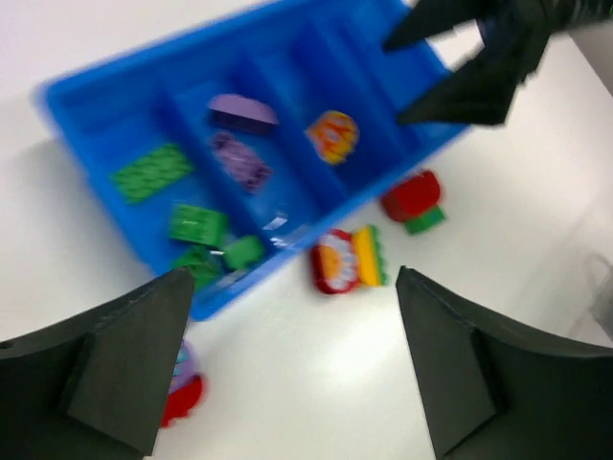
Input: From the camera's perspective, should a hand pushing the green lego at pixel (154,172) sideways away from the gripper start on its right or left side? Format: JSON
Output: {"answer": "right"}
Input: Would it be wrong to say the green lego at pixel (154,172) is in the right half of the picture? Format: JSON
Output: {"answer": "yes"}
